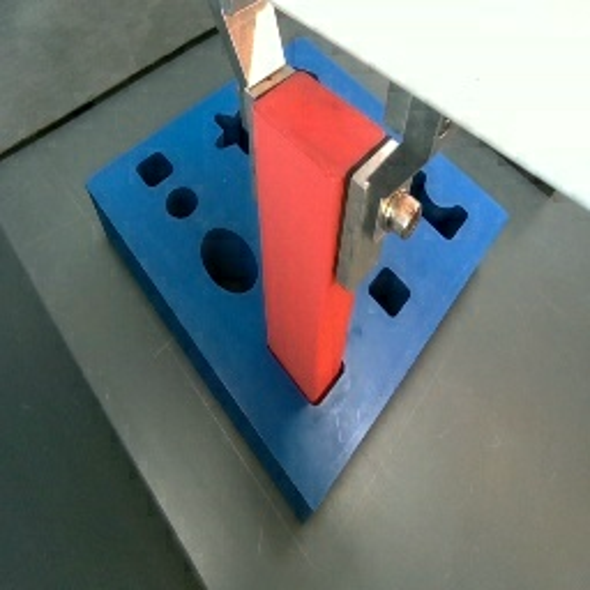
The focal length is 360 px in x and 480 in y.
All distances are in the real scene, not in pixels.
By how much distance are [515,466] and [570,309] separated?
0.432 ft

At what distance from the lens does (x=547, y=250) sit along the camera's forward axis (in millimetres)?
336

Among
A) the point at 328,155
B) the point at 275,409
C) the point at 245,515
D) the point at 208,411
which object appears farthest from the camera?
the point at 208,411

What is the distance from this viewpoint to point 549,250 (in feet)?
1.10

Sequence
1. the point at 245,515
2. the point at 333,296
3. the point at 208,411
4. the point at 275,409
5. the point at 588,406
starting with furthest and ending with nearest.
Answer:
1. the point at 588,406
2. the point at 208,411
3. the point at 245,515
4. the point at 275,409
5. the point at 333,296

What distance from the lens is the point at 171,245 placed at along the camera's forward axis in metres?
0.24

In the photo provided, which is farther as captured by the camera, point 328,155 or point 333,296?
point 333,296

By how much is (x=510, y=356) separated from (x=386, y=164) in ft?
0.79

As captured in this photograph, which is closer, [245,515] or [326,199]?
[326,199]

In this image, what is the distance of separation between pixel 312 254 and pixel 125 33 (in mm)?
349

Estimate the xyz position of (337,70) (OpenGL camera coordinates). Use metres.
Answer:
(0.046, 0.160, -0.336)

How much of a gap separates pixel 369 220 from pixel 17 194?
13.00 inches

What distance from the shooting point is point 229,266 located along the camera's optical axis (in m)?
0.28

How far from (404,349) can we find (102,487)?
0.605 feet

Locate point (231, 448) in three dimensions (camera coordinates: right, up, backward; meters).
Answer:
(-0.038, -0.076, -0.241)

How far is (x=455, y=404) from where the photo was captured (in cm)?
26.7

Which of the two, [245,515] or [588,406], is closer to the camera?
[245,515]

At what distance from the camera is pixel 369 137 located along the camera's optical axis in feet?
0.39

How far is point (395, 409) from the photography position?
262 millimetres

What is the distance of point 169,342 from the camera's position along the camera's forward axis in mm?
268

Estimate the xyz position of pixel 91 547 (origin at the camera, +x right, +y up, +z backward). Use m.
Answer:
(-0.090, -0.086, -0.164)

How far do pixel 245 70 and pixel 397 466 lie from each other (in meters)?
0.21

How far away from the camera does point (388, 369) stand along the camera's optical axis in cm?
22.0
